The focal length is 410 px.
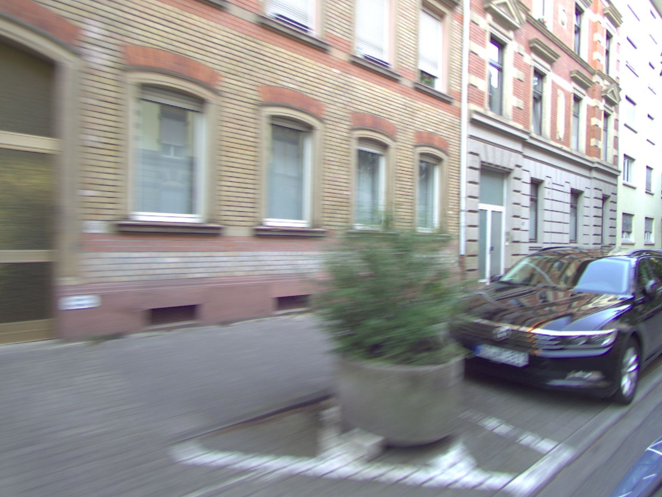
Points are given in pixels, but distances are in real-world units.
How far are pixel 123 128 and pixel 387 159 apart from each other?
535 cm

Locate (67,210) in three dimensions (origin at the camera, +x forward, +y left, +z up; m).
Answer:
(5.03, 3.23, 0.45)

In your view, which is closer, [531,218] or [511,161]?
[511,161]

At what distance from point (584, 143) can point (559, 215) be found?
3.81 meters

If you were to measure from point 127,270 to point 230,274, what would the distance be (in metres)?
1.51

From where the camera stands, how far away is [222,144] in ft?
20.8

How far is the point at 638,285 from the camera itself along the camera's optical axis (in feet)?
14.8

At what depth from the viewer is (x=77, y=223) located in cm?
510

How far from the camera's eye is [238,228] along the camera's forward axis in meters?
6.57

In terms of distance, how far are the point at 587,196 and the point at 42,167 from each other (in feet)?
59.6

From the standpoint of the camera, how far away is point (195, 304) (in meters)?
6.18

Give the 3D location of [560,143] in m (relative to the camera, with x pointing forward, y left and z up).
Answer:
(14.64, -8.13, 3.58)

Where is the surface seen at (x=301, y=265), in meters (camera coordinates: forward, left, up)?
(3.27, 0.24, -0.13)

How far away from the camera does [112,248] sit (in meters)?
5.39

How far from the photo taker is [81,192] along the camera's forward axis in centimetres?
512

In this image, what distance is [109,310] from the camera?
5.32 metres

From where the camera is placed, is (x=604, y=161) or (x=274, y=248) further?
(x=604, y=161)

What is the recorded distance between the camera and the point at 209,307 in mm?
6178

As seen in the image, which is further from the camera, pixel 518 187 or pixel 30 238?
pixel 518 187

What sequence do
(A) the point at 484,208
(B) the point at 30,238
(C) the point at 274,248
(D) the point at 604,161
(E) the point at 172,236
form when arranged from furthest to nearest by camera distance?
(D) the point at 604,161 → (A) the point at 484,208 → (C) the point at 274,248 → (E) the point at 172,236 → (B) the point at 30,238

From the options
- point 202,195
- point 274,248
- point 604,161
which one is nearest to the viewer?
point 202,195

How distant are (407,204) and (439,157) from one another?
186cm

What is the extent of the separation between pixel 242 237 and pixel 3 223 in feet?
9.94
